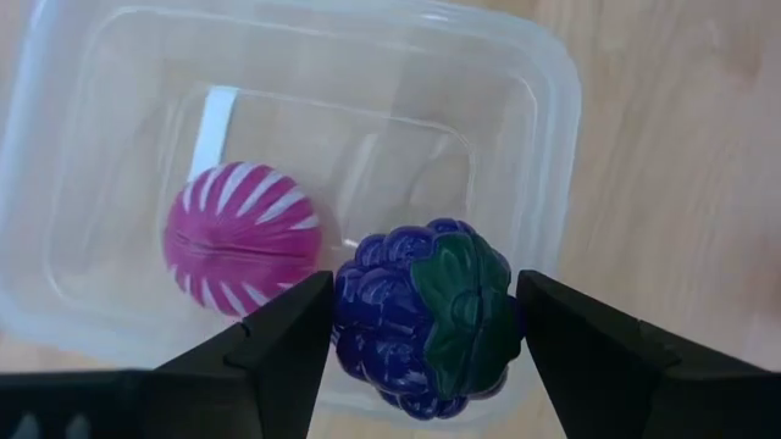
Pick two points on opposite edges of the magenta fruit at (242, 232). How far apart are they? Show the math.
True span ~ 5.6 cm
Opposite edges: (175, 277), (303, 193)
Apparent span = sqrt((303 - 175)**2 + (277 - 193)**2) = 153 px
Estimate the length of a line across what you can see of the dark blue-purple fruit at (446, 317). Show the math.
True span ~ 4.6 cm
Opposite edges: (333, 342), (515, 303)
Apparent span = sqrt((515 - 333)**2 + (342 - 303)**2) = 186 px
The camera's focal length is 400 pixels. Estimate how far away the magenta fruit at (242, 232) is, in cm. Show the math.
Depth = focal length * true span / apparent span = 400 * 5.6 / 153 = 14.6 cm
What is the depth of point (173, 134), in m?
0.174
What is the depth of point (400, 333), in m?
0.090
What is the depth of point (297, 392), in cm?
7.6
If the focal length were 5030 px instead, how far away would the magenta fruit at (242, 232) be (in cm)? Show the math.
Depth = focal length * true span / apparent span = 5030 * 5.6 / 153 = 184.1 cm
